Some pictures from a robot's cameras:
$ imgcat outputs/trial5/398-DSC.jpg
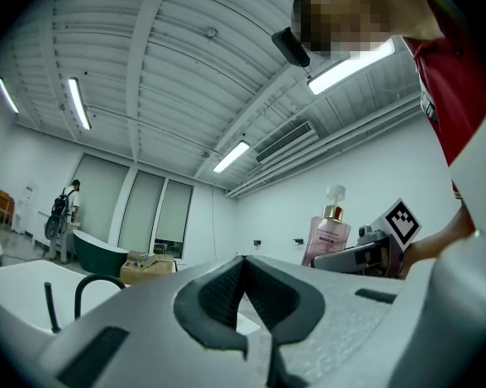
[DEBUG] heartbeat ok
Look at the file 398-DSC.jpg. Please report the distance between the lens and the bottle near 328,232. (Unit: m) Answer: approx. 0.17 m
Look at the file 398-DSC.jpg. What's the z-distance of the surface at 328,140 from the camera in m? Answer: approx. 1.80 m
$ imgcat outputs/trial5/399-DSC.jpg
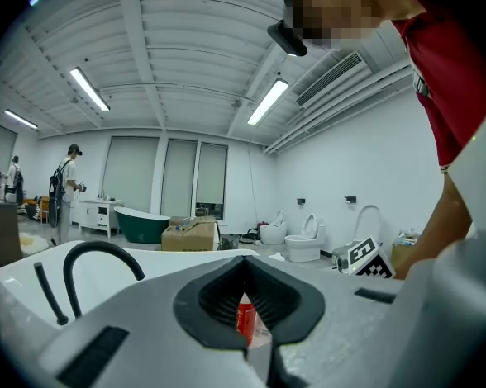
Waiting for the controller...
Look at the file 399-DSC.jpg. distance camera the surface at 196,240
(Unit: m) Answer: approx. 1.65 m
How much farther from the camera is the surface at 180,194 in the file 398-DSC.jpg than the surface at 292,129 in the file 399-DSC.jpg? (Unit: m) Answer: 0.89 m
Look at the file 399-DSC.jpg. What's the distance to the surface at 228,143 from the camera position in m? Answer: approx. 3.54 m
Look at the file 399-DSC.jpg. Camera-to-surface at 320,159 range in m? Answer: approx. 2.46 m
